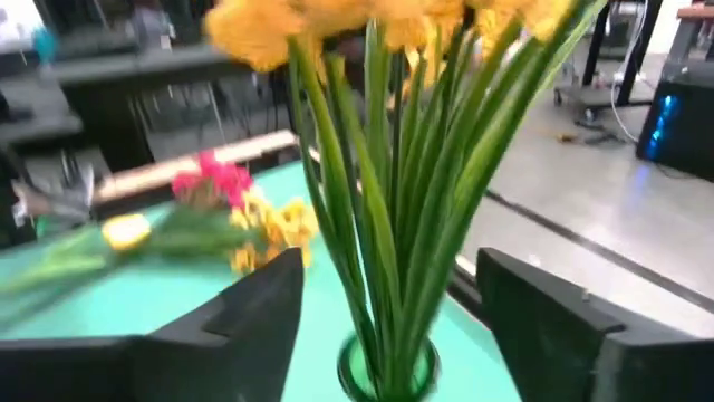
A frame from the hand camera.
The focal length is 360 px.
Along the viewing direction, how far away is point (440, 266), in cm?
10.6
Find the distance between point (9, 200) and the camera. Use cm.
38.9
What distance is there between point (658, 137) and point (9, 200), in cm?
287.3
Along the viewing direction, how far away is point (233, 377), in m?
0.059
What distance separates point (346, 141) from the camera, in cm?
10.0
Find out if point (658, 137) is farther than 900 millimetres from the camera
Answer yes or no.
yes
